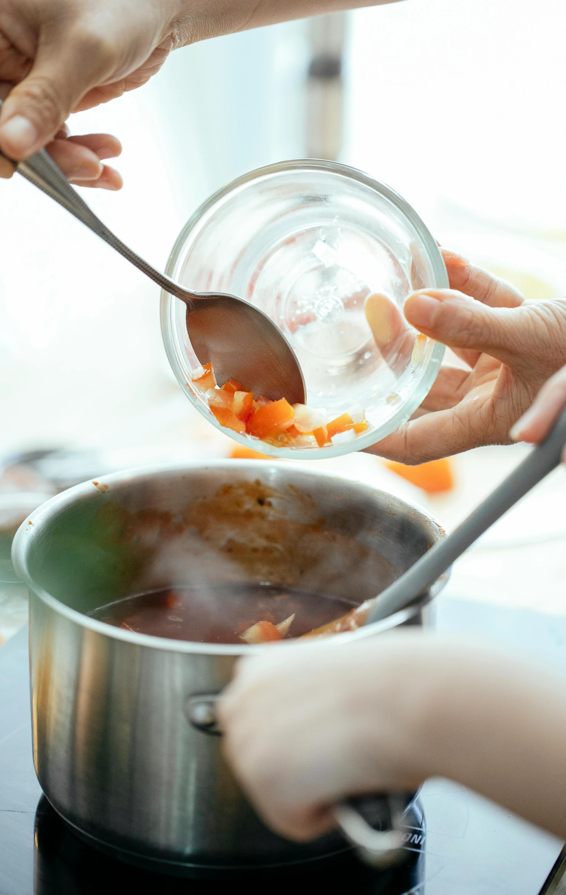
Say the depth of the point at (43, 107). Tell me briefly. Around 458 millimeters.
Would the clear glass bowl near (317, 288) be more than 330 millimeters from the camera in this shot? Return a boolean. true
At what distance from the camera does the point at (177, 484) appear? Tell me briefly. Around 578 millimeters.
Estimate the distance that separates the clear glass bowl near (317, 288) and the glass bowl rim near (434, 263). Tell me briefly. Just about 67 millimeters.
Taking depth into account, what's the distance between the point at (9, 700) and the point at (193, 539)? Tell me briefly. Close to 122 millimeters.
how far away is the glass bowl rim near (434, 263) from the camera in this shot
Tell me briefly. Roughly 524 millimeters.
